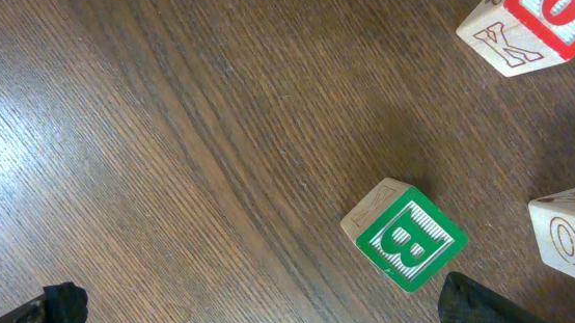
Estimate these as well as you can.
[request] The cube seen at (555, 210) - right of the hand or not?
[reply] yes
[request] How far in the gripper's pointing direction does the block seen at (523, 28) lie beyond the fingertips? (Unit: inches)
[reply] 3.5 inches in the pointing direction.
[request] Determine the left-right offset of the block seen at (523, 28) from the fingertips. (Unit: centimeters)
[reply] About 11.8 centimeters to the right.
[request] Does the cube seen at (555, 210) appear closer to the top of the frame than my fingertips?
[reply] Yes.
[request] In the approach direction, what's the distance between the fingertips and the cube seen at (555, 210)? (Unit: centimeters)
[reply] 7.6 centimeters along the approach axis.
